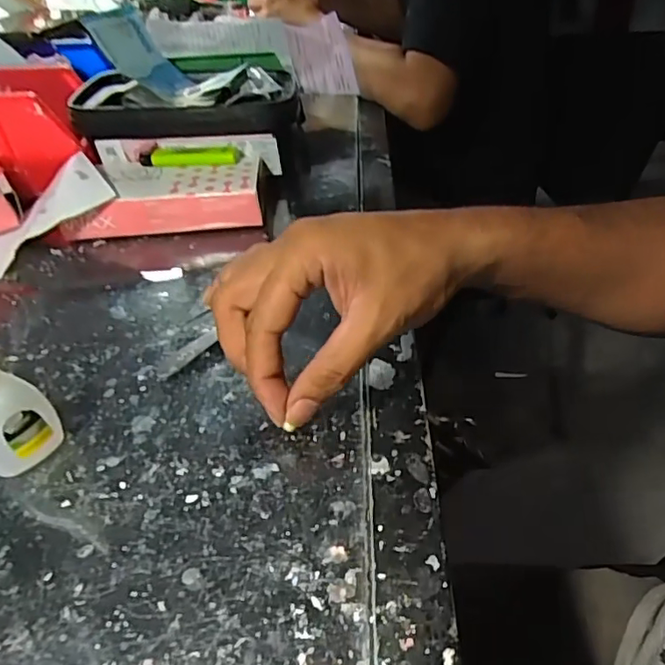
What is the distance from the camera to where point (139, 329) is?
1.250 feet

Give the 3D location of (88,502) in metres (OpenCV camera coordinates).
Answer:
(-0.107, 0.080, 0.274)

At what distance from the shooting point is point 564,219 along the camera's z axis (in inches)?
11.75

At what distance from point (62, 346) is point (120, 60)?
296 mm

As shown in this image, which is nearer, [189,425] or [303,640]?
[303,640]

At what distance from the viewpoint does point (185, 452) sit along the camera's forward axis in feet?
0.950

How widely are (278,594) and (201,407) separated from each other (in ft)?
0.401

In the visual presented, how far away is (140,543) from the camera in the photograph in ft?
0.822

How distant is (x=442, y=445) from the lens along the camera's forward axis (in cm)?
42.5

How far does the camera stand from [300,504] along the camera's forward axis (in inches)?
9.98

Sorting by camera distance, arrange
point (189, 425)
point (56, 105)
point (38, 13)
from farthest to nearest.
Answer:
point (38, 13) → point (56, 105) → point (189, 425)

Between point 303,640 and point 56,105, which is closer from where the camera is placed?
point 303,640

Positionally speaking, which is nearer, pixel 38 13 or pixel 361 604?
pixel 361 604

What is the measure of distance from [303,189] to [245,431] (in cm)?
30.9

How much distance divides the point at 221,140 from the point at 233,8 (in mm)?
613

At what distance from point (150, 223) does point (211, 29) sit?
31.6cm

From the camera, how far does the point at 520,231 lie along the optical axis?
0.285 metres

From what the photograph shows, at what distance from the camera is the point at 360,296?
262 millimetres

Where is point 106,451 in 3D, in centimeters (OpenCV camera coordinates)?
(-10.7, 6.2, 29.8)

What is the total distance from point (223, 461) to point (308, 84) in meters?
0.503

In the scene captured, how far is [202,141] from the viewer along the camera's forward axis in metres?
0.514

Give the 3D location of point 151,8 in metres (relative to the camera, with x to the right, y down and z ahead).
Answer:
(-0.318, -0.606, 1.161)

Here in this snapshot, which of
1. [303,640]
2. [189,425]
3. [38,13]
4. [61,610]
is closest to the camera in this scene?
[303,640]
